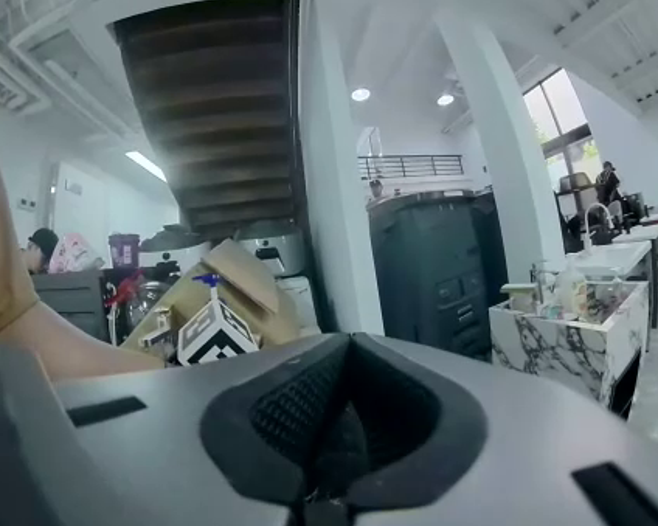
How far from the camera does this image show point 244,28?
1116 millimetres

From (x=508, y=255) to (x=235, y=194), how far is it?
8.319 feet

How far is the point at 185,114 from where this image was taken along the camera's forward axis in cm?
164.0

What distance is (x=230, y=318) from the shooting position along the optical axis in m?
0.272

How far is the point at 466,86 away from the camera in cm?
99.6

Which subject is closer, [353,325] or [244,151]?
[353,325]

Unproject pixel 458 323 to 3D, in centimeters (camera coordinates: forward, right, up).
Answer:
(105.9, 62.5, -31.8)

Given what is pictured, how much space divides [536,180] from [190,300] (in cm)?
149.4

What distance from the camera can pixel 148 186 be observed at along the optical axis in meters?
3.400

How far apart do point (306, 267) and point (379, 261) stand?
82.7 centimetres

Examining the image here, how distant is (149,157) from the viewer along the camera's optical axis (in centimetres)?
263.4

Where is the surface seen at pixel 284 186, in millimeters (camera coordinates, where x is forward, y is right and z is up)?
(2502, -505, 831)

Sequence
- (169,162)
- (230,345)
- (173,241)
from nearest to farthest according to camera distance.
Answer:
(230,345)
(173,241)
(169,162)

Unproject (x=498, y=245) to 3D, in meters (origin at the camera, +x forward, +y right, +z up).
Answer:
(1.222, 1.035, 0.069)

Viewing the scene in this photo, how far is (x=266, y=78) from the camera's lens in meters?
1.540

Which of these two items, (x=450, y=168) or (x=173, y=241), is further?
(x=450, y=168)

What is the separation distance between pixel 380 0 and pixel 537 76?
6.612m

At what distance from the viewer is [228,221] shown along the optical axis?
264.2 centimetres

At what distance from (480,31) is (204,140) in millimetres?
2379

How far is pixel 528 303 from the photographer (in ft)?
2.281

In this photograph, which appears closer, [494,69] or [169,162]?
[494,69]

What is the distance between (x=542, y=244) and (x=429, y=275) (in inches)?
22.72

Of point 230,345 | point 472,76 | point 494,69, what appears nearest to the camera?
point 230,345
